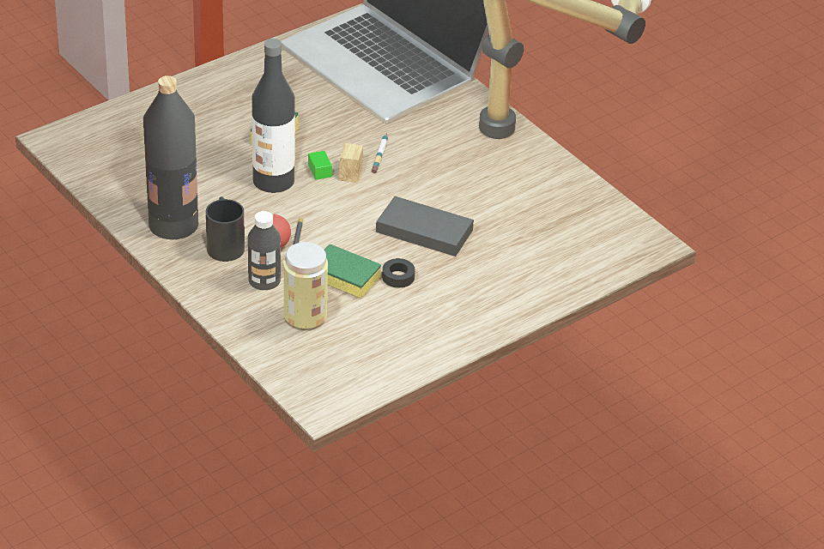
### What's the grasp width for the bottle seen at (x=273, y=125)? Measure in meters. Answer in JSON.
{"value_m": 0.07}

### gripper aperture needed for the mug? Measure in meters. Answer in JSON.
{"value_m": 0.06}

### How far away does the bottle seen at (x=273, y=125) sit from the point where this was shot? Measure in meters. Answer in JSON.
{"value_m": 3.89}

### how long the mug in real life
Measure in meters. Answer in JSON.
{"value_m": 0.11}

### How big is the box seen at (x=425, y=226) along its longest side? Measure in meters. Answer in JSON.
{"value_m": 0.16}

